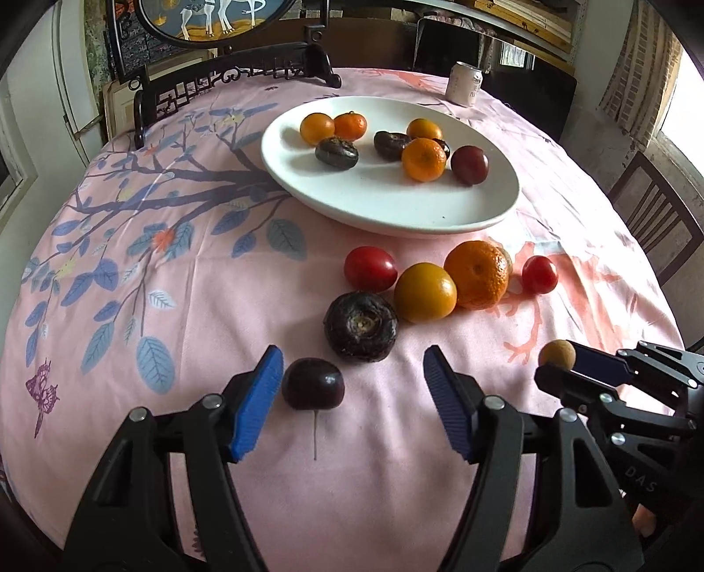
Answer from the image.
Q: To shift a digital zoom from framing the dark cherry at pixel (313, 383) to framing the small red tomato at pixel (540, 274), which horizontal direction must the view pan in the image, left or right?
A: right
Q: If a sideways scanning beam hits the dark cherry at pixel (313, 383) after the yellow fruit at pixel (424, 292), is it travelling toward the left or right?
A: left
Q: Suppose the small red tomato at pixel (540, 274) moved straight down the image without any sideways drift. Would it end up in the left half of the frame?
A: no
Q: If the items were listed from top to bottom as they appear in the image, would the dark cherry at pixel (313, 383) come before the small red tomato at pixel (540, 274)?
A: no
